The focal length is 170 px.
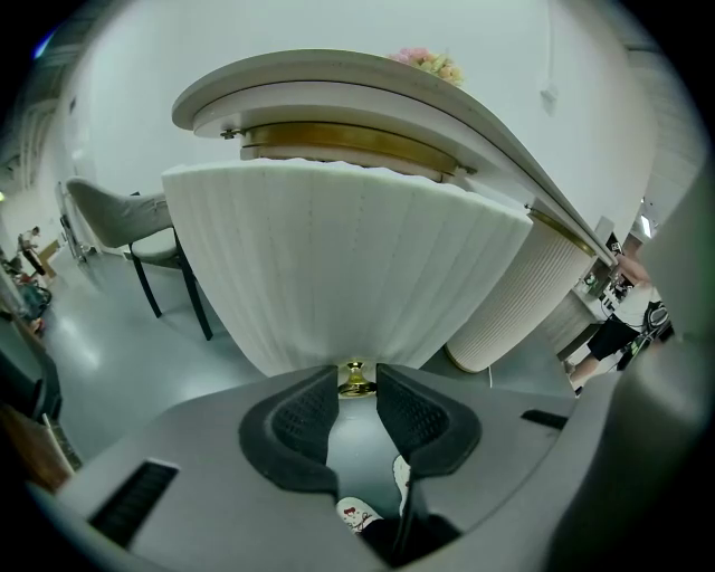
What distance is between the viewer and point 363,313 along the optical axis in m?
0.094

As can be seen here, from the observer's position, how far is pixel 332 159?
158 millimetres

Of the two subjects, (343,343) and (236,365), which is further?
(236,365)

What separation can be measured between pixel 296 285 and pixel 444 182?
0.798 ft

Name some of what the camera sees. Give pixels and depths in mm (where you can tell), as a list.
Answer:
- chair (123, 223)
- small brass knob (354, 379): 108 mm

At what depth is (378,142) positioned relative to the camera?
14.0 cm

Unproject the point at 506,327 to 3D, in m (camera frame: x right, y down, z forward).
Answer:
(0.587, 0.183, 0.519)

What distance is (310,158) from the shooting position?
16.0cm

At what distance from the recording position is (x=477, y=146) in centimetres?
9.5

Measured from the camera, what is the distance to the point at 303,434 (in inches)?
2.61

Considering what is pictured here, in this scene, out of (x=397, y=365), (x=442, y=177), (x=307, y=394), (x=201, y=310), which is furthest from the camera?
(x=201, y=310)

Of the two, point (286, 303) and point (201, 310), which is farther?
point (201, 310)

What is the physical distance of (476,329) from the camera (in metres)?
0.628

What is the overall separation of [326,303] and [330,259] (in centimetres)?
2.7

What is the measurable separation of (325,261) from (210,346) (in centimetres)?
94.1

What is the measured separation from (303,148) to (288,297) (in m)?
0.166

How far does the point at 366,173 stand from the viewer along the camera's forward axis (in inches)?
2.02

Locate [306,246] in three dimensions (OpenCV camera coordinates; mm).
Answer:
(-21, -15, 69)
